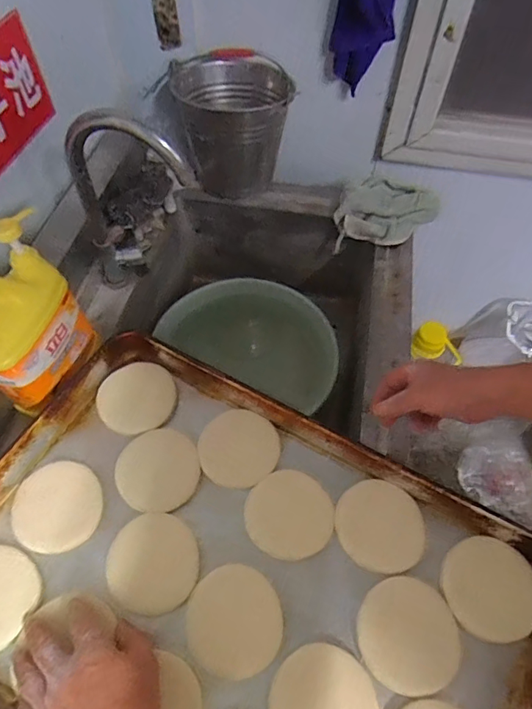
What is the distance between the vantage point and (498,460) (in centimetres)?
138.3

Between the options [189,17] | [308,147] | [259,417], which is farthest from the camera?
[308,147]

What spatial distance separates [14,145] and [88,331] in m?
0.291

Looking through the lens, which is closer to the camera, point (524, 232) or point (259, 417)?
point (259, 417)

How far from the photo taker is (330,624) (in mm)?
484

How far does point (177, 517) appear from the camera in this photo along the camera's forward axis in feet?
1.766

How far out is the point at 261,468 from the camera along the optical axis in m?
0.575

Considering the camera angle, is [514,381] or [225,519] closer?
[514,381]

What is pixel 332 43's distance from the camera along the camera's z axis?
821mm

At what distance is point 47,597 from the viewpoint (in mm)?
493

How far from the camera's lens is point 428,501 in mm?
541

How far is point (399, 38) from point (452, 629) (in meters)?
0.880

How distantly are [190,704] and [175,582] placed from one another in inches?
4.31

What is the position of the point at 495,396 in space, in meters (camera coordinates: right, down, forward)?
(0.234, 0.043, 0.469)

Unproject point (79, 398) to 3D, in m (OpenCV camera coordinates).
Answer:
(-0.246, 0.057, 0.602)

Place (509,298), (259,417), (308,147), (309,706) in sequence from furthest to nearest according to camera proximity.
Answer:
(509,298), (308,147), (259,417), (309,706)

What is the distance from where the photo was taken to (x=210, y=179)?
91.6 cm

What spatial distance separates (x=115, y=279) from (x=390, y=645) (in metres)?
0.678

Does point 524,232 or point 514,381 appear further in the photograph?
point 524,232

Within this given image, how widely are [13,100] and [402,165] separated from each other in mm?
746

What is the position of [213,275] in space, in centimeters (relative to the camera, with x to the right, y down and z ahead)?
(-12.8, -19.2, 111.3)

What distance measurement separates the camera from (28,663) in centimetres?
42.0

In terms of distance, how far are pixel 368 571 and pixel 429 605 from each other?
0.229 ft
